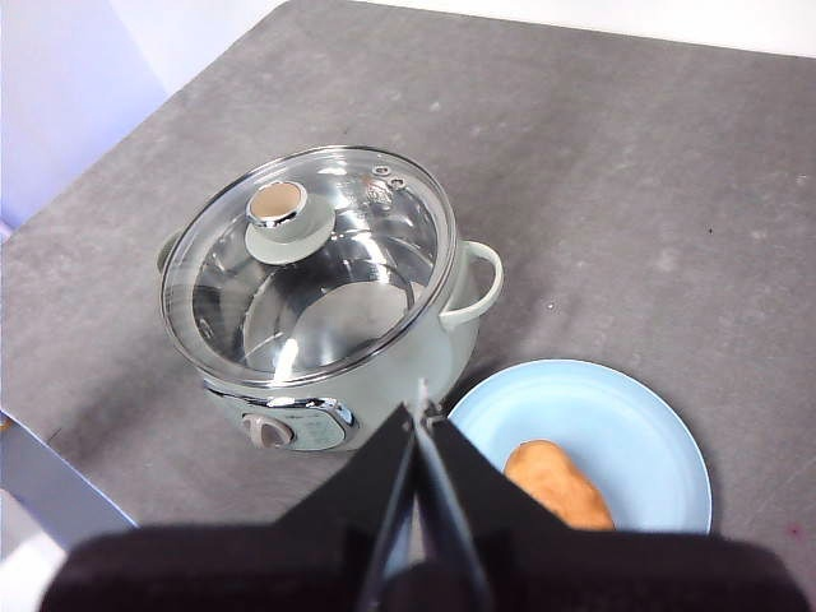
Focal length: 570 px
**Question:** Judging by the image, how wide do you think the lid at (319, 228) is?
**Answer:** Roughly 23.9 cm.

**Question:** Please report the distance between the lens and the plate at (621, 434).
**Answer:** Roughly 45.0 cm.

